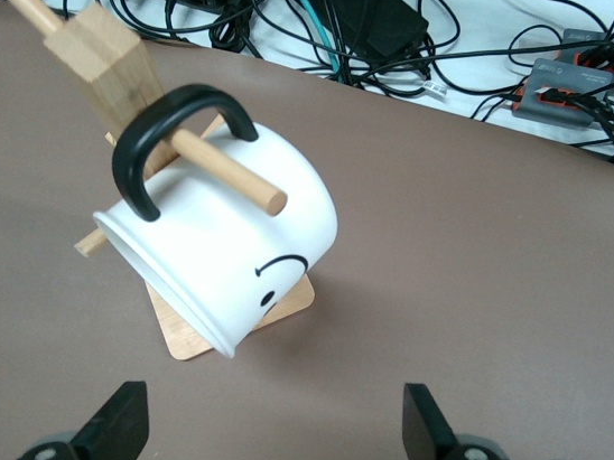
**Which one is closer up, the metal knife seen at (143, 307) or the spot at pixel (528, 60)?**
Not in this picture.

**How far away does the spot at pixel (411, 301) sit from the point where this was shot? Use centimetres. Number only.**
47.2

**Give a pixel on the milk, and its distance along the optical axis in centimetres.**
No milk in this image.

**Does this frame include the cup?**
Yes.

